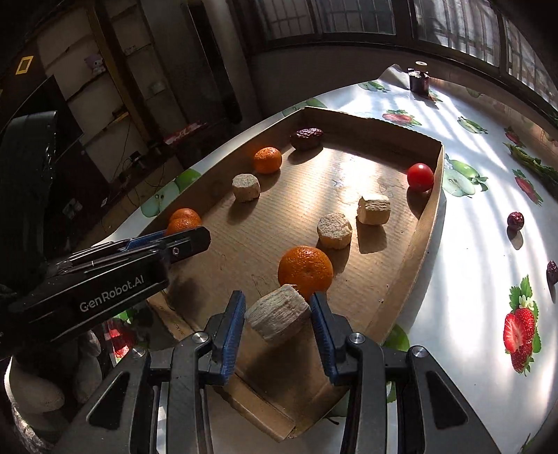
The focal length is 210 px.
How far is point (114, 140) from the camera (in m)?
1.284
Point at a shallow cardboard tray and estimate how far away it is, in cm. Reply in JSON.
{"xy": [279, 387], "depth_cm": 11.5}
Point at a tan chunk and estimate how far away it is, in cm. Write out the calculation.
Pixel: (278, 316)
Edge pixels: (257, 332), (301, 296)
Apparent span = sqrt((301 - 257)^2 + (332 - 296)^2) = 57 px
Real span: about 3.1 cm
Depth = focal length * real span / apparent span = 210 * 3.1 / 57 = 11.4 cm
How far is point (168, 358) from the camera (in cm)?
6.6
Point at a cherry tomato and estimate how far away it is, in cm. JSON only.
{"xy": [419, 174], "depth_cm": 16.4}
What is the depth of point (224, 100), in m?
1.500
